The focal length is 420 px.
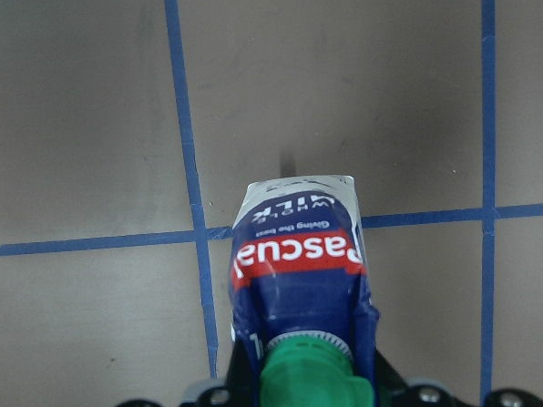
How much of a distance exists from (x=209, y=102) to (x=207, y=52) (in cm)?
3.8

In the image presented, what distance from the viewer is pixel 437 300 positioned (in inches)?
14.09

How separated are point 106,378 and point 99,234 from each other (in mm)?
137

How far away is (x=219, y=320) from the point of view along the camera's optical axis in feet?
1.217

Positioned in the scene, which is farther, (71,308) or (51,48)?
(71,308)

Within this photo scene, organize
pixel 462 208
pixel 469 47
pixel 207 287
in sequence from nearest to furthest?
1. pixel 469 47
2. pixel 462 208
3. pixel 207 287

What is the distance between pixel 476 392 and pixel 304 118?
0.286 metres

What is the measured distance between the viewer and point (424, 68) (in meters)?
0.323

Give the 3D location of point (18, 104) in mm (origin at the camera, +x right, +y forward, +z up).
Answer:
(-206, 343, 81)

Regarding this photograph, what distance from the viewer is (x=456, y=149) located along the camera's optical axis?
1.094 ft

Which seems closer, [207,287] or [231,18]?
[231,18]

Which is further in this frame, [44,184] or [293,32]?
[44,184]

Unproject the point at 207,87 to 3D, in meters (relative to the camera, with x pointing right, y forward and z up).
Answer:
(-0.051, 0.333, 0.092)

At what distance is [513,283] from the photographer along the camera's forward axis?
0.352 metres

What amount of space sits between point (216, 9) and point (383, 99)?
14.6cm

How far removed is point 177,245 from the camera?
360mm

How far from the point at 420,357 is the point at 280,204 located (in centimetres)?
26.9

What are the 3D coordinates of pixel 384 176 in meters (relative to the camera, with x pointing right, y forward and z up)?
(0.091, 0.340, 0.022)

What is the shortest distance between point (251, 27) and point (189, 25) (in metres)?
0.048

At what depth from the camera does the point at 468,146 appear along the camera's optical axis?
33.2 centimetres

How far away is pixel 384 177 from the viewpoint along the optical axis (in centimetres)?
34.0

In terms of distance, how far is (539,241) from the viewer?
0.344m

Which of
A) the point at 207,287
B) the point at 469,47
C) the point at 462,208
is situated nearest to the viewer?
the point at 469,47
